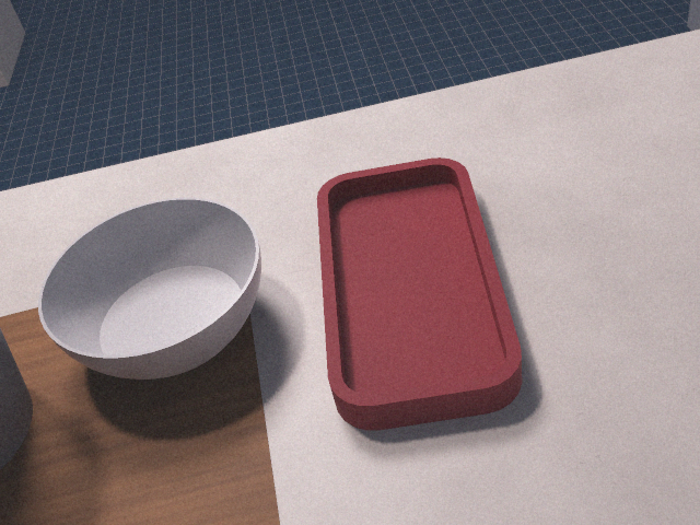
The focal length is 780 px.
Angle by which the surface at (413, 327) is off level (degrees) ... 0
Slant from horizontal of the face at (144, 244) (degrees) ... 63
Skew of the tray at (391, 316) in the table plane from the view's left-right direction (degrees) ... 86
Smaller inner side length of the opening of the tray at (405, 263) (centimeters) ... 6
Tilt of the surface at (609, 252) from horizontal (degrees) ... 0
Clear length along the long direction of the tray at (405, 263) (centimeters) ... 13
